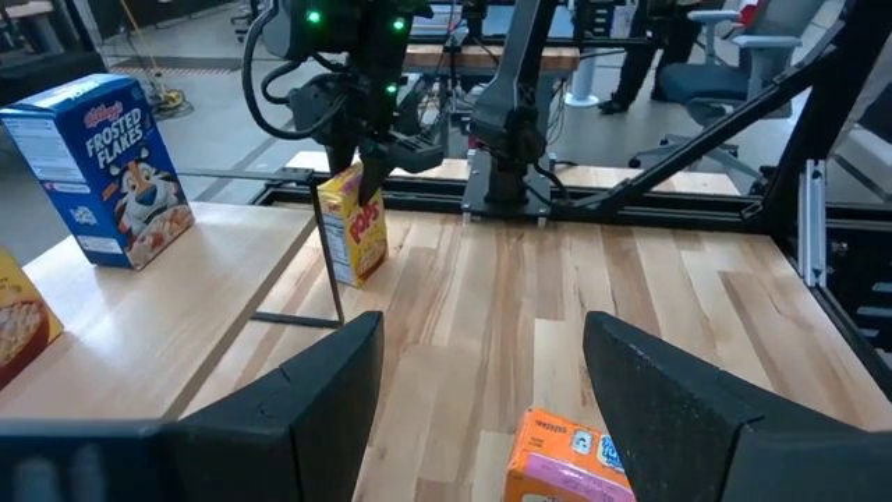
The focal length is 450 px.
Pointing the fingers straight at the blue cereal box at (81,127) calls for a shift of 24 centimeters left and 3 centimeters up.
For alignment with the orange box at (565,469), the direction of travel is right.
The lateral correction needed for the yellow box at (29,321) is to the left.
Aligning the fingers with the orange box at (565,469), as seen in the wrist camera, takes a vertical move of 13 centimeters down.
Seen from the camera, the yellow box at (29,321) lies at a depth of 27 centimeters.
